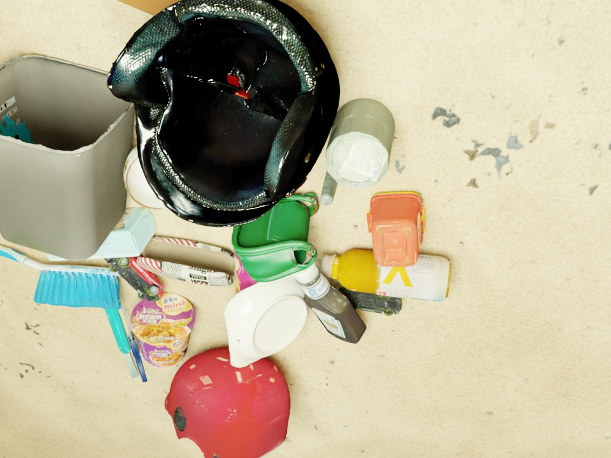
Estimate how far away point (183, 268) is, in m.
0.915
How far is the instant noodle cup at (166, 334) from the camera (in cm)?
103.7
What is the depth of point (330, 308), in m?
0.878
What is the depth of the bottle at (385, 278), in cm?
87.7
